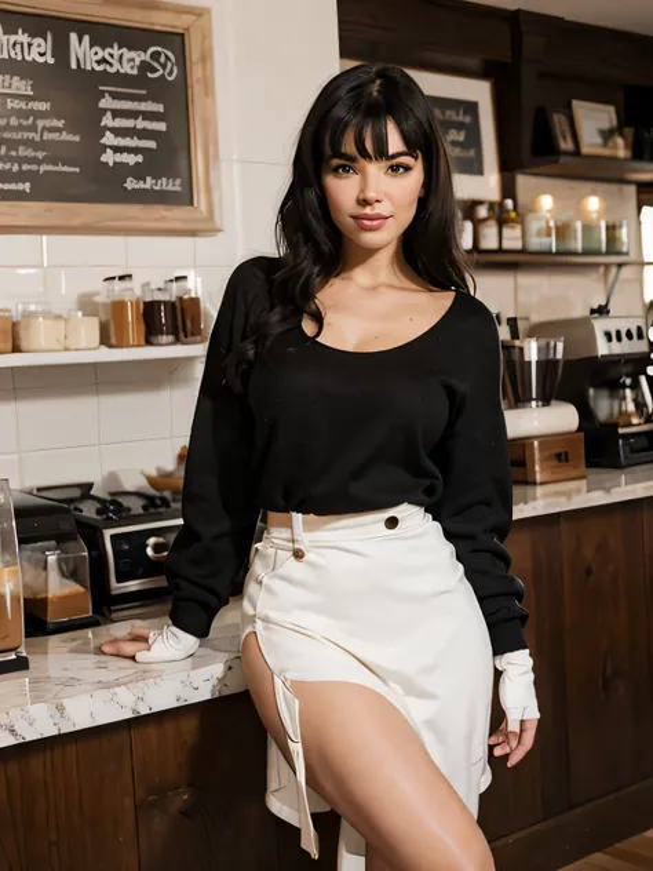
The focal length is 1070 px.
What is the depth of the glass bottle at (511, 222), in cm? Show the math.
Endpoints: (511, 199), (511, 251)
True size ≈ 19.5 cm
Size in the image = 251 - 199 = 52 px
Distance = focal length · true size / size in the image = 1070 · 19.5 / 52 = 401.2 cm
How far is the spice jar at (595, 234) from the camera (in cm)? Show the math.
Endpoints: (594, 218), (594, 254)
True size ≈ 14.3 cm
Size in the image = 254 - 218 = 36 px
Distance = focal length · true size / size in the image = 1070 · 14.3 / 36 = 425.0 cm
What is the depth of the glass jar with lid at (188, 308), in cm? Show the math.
Endpoints: (186, 275), (192, 343)
True size ≈ 17.0 cm
Size in the image = √((192 - 186)² + (343 - 275)²) = 68 px
Distance = focal length · true size / size in the image = 1070 · 17.0 / 68 = 267.5 cm
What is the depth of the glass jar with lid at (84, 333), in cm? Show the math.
Endpoints: (80, 311), (80, 350)
True size ≈ 9.2 cm
Size in the image = 350 - 311 = 39 px
Distance = focal length · true size / size in the image = 1070 · 9.2 / 39 = 252.4 cm
